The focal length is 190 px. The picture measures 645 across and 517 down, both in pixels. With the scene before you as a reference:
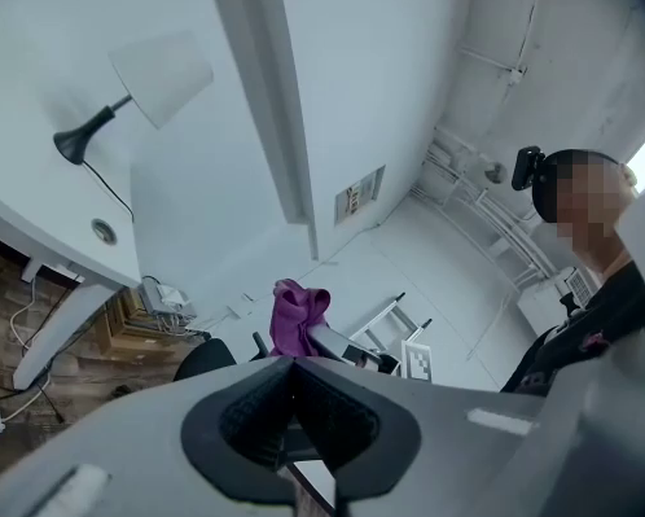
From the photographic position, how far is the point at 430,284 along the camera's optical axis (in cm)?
204.8

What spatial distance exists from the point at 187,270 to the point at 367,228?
1868mm

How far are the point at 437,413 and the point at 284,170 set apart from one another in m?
1.175

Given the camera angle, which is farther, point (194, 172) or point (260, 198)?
point (260, 198)

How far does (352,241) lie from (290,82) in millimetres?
1734

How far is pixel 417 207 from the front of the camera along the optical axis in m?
2.438

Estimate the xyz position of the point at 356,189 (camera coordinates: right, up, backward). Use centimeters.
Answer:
(28.8, 55.8, -157.0)

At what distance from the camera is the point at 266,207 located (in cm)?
117.8

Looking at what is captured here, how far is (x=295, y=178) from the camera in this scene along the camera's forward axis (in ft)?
3.794

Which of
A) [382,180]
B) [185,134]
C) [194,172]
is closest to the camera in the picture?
[185,134]

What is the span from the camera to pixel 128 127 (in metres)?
0.395

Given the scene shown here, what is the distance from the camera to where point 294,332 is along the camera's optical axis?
0.226 m

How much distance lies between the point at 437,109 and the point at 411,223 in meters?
1.283

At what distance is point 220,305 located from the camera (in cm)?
151.5

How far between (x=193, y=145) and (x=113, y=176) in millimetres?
373

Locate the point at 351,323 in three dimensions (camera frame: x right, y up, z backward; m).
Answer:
(0.290, -0.620, -1.849)

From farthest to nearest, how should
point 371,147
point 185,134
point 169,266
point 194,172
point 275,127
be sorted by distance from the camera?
point 371,147 > point 169,266 > point 275,127 > point 194,172 > point 185,134

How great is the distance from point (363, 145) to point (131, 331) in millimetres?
1696

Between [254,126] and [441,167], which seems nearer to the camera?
[254,126]

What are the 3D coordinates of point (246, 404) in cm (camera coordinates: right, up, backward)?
(-2.6, -5.5, -5.9)

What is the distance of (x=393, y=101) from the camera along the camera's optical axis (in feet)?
3.330

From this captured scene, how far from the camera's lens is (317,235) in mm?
1603

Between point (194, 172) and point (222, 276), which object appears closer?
point (194, 172)
